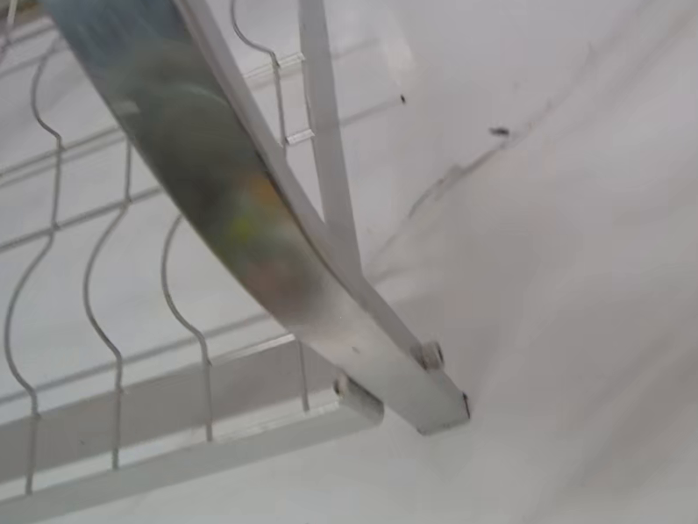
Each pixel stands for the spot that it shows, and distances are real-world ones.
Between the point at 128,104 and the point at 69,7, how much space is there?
14 millimetres

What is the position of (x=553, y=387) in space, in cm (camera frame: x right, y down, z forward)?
(7.8, 4.4, 21.0)

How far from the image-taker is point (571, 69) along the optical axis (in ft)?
0.874

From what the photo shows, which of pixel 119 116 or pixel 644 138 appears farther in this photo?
pixel 644 138

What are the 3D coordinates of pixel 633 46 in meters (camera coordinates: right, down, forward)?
(0.131, -0.092, 0.259)

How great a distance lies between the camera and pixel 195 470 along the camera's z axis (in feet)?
0.840

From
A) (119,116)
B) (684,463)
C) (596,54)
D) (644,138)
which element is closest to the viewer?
(119,116)

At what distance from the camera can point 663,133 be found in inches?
9.24

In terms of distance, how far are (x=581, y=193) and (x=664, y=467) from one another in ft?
0.356

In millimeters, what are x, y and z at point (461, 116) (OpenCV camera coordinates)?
(55, -63, 279)

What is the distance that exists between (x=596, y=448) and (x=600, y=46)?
0.173 metres

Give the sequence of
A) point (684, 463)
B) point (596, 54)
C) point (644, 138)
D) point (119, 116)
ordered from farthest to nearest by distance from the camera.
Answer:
point (596, 54), point (644, 138), point (684, 463), point (119, 116)

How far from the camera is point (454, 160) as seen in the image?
0.886 ft

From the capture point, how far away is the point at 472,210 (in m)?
0.255

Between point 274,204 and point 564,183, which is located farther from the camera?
point 564,183

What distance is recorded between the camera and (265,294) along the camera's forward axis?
5.10 inches

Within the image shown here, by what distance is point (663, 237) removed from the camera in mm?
216

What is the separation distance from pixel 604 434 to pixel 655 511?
1.15 inches

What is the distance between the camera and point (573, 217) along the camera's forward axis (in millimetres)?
235

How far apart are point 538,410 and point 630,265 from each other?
0.065 m

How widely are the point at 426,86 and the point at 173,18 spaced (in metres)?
0.215

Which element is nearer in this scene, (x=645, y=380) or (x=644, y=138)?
(x=645, y=380)

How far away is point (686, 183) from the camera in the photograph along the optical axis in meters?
0.221
